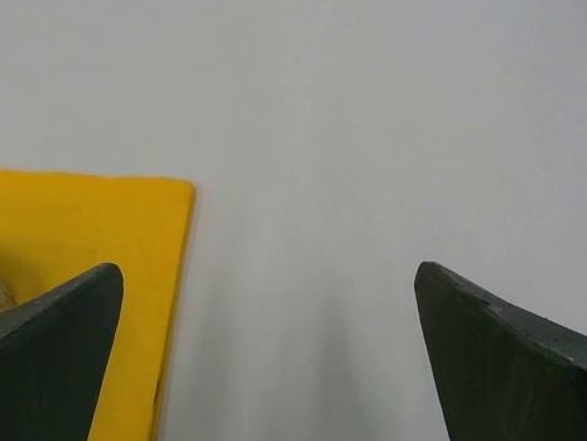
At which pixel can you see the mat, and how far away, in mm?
(67, 219), 250 mm

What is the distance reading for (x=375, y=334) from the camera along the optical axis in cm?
22.7

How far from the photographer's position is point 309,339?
0.22 m

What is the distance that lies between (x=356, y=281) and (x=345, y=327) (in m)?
0.03

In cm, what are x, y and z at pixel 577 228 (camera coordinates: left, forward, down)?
(-15.0, 26.3, 0.4)

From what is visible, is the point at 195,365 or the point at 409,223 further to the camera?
the point at 409,223

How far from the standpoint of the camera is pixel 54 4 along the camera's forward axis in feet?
1.13

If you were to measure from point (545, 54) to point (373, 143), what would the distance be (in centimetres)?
15.2

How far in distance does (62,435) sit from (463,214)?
0.22 m

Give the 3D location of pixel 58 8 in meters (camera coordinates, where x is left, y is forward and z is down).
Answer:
(0.167, 0.342, -0.151)

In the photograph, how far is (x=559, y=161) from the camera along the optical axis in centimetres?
28.7

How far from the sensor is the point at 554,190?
10.85 inches

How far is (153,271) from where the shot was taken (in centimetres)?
23.7

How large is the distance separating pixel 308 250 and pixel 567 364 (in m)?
0.17

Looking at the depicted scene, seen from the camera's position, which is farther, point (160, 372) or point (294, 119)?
point (294, 119)

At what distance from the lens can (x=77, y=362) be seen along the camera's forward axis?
116 mm

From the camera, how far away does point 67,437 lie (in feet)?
0.36

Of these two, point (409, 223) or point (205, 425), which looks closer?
point (205, 425)
